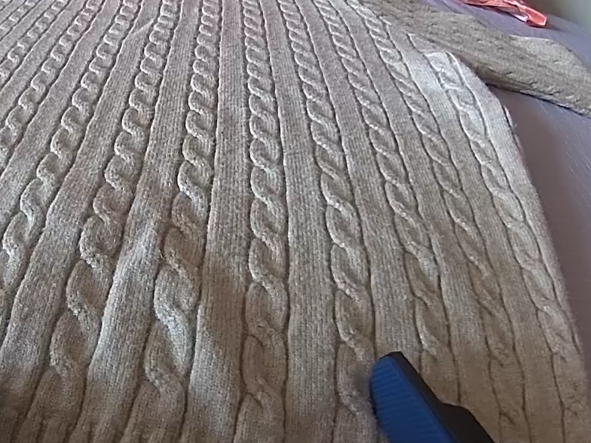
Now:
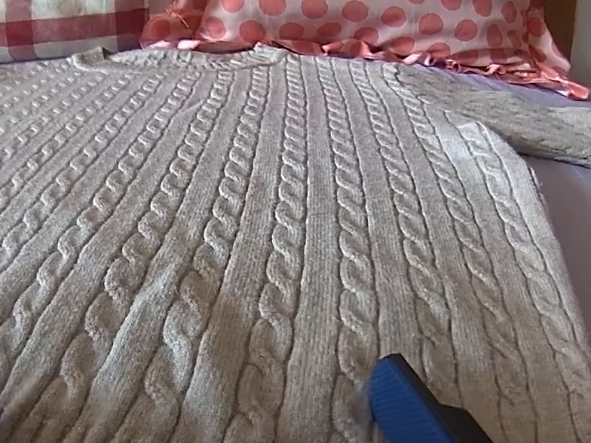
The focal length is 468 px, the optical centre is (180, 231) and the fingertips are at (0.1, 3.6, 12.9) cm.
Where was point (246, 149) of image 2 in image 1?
[207, 76]
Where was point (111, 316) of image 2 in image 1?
[94, 288]
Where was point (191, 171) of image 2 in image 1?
[152, 104]
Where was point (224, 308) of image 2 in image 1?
[213, 271]
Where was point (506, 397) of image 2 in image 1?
[496, 358]
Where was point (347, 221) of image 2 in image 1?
[325, 162]
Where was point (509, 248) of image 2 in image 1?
[487, 194]
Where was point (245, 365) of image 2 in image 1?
[244, 337]
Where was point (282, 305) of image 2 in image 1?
[273, 265]
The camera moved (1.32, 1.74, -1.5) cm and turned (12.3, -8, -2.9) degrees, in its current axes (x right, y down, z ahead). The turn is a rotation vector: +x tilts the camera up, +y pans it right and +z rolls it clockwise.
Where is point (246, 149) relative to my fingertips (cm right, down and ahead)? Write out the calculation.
Match in image 1: (207, 76)
Lens distortion: too large to triangulate
Depth ≈ 24.2 cm
Right of the camera = (x − centre x) × depth / focal length = (246 − 180) × 24.2 / 468 = 3.4 cm
Down from the camera = (y − centre y) × depth / focal length = (149 − 231) × 24.2 / 468 = -4.2 cm
Offset = (right, down, depth) − fingertips = (3.4, -4.2, 24.2) − (0.1, 3.6, 12.9) = (3.3, -7.8, 11.3) cm
Is that point where the fingertips would close? no
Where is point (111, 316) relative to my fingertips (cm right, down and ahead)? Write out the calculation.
Match in image 1: (94, 288)
Lens distortion: small
With the camera's turn undone = (94, 288) rotated by (-12.3, 8, 2.9) degrees = (152, 390)
Parallax in y = 390 − 316 = 74 px
Pixels from centre = 390 − 231 = 159 px
Depth = (focal length × move down − pixels from centre × move ahead) / parallax = (468 × 1.74 − 159 × (-1.5)) / 74 = (814.32 − (-238.5)) / 74 = 1052.82 / 74 = 14.2 cm
Right of the camera = (x − centre x) × depth / focal length = (111 − 180) × 14.2 / 468 = -2.1 cm
Down from the camera = (y − centre y) × depth / focal length = (316 − 231) × 14.2 / 468 = 2.6 cm
Offset = (right, down, depth) − fingertips = (-2.1, 2.6, 14.2) − (0.1, 3.6, 12.9) = (-2.2, -1.0, 1.3) cm
Is that point where the fingertips would close? no
